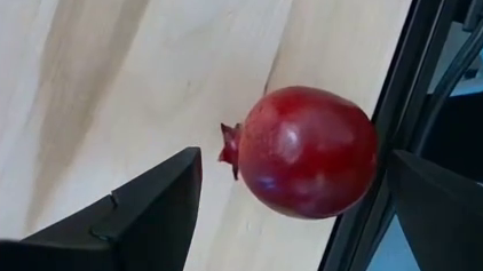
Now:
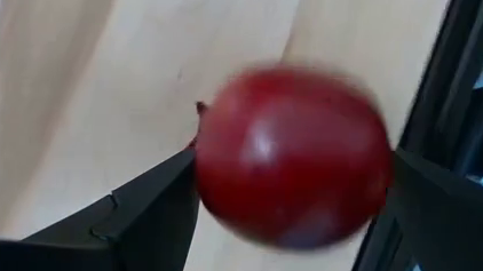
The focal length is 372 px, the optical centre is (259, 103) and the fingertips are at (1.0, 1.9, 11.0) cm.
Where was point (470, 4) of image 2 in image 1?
[421, 24]
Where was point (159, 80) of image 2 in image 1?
[173, 87]
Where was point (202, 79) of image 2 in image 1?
[207, 86]
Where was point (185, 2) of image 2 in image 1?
[196, 25]
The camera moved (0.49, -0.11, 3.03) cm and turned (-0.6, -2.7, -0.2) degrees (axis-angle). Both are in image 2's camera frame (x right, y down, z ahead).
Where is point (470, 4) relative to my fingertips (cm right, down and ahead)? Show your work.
Same point in image 1: (421, 24)
Lens distortion: small
Corrected for the turn = (421, 24) rotated by (0.6, 2.7, 0.2) degrees = (443, 19)
Disparity in x = 443 − 470 = -27 px
Pixels from centre = 443 − 259 = 184 px
Depth = (focal length × move right − pixels from centre × move ahead) / disparity = (372 × 0.49 − 184 × 3.03) / (-27) = (182.28 − 557.52) / (-27) = -375.24 / (-27) = 13.9 cm
Right of the camera ≈ 8.0 cm
Down from the camera ≈ -3.8 cm
Offset = (right, down, depth) − fingertips = (8.0, -3.8, 13.9) − (1.0, 1.9, 11.0) = (7.0, -5.7, 2.9) cm
Between the fingers? no
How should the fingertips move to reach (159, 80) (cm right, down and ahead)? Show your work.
Same point in image 1: (173, 87)
Lens distortion: small
Corrected for the turn = (173, 87) rotated by (0.6, 2.7, 0.2) degrees = (191, 83)
Disparity in x = 191 − 159 = 32 px
Pixels from centre = 191 − 259 = -68 px
Depth = (focal length × move right − pixels from centre × move ahead) / disparity = (372 × 0.49 − (-68) × 3.03) / 32 = (182.28 − (-206.04)) / 32 = 388.32 / 32 = 12.1 cm
Right of the camera = (x − centre x) × depth / focal length = (159 − 259) × 12.1 / 372 = -3.3 cm
Down from the camera = (y − centre y) × depth / focal length = (80 − 103) × 12.1 / 372 = -0.7 cm
Offset = (right, down, depth) − fingertips = (-3.3, -0.7, 12.1) − (1.0, 1.9, 11.0) = (-4.3, -2.6, 1.1) cm
Between the fingers? no
